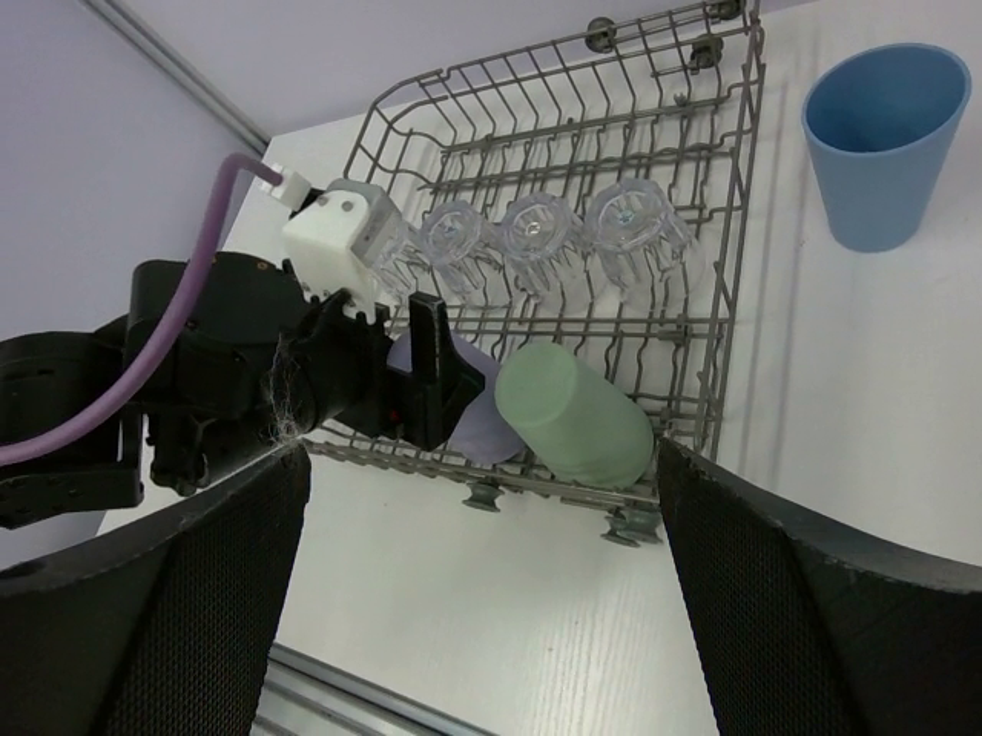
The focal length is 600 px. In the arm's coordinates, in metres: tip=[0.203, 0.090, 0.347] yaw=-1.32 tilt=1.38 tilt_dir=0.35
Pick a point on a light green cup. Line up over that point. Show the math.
Light green cup: pixel (591, 436)
Going straight down, the gripper lands at: (719, 598)
Error right in the image ≈ -0.047 m
Error up in the image ≈ 0.095 m
Image right, in the arm's axes = (cos(yaw), sin(yaw)) = (cos(-1.32), sin(-1.32)) = (0.248, -0.969)
Image up, in the arm's axes = (-sin(yaw), cos(yaw)) = (0.969, 0.248)
Move = error right * image right + error up * image up = -0.047 * (0.248, -0.969) + 0.095 * (0.969, 0.248) = (0.080, 0.069) m
Goal = tip + move = (0.203, 0.090) + (0.080, 0.069) = (0.283, 0.159) m
Distance to move = sqrt(0.080^2 + 0.069^2) = 0.106 m
Lined up already (within 0.02 m)? 0.106 >= 0.02, so no
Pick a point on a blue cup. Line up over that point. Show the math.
Blue cup: pixel (881, 115)
Going straight down, the gripper lands at: (719, 598)
Error right in the image ≈ 0.179 m
Error up in the image ≈ 0.296 m
Image right, in the arm's axes = (cos(yaw), sin(yaw)) = (cos(-1.32), sin(-1.32)) = (0.248, -0.969)
Image up, in the arm's axes = (-sin(yaw), cos(yaw)) = (0.969, 0.248)
Move = error right * image right + error up * image up = 0.179 * (0.248, -0.969) + 0.296 * (0.969, 0.248) = (0.331, -0.100) m
Goal = tip + move = (0.203, 0.090) + (0.331, -0.100) = (0.534, -0.010) m
Distance to move = sqrt(0.331^2 + (-0.100)^2) = 0.346 m
Lined up already (within 0.02 m)? 0.346 >= 0.02, so no
